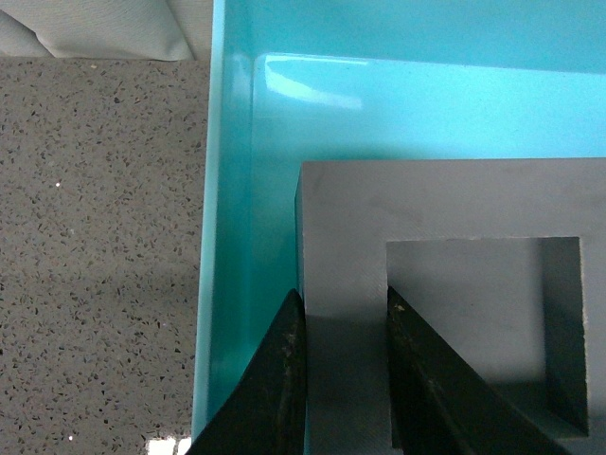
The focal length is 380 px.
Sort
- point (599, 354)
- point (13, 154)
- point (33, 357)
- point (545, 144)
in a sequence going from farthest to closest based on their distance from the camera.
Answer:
1. point (545, 144)
2. point (13, 154)
3. point (33, 357)
4. point (599, 354)

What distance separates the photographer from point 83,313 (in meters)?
0.193

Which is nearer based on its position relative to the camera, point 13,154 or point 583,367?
point 583,367

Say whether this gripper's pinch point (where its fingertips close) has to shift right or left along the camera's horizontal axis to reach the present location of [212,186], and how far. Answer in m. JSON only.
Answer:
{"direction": "left", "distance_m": 0.036}

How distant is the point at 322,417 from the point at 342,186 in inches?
2.14

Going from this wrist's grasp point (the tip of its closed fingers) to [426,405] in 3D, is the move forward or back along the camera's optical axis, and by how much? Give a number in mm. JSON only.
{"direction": "back", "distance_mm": 31}

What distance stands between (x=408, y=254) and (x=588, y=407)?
0.187 ft

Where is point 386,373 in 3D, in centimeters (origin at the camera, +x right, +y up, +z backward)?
(2.0, -3.3, -8.9)

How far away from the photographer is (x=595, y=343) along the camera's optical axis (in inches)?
3.67

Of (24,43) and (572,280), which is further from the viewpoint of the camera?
(24,43)

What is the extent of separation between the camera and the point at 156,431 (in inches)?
7.28

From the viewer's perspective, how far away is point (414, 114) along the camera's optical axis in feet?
0.760

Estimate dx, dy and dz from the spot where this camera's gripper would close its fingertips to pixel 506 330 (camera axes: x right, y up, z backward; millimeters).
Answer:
(47, -9, -3)

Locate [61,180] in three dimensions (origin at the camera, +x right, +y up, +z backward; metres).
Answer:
(-0.133, 0.029, -0.206)

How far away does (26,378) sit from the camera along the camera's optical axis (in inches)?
7.27

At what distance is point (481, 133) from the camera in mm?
234

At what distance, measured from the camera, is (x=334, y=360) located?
0.088 m

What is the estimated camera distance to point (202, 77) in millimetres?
227

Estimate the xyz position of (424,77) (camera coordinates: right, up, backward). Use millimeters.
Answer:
(77, 98, -237)

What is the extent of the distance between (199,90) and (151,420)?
183 millimetres

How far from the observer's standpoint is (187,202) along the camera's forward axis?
0.210 meters

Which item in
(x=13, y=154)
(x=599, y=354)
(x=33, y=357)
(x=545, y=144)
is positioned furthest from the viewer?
(x=545, y=144)

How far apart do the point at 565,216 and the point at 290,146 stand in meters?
0.152

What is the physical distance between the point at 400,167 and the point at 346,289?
32mm

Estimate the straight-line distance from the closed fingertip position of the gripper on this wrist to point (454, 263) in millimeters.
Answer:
34

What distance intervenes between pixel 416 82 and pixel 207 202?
0.182 meters

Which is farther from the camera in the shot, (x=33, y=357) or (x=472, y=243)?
(x=33, y=357)
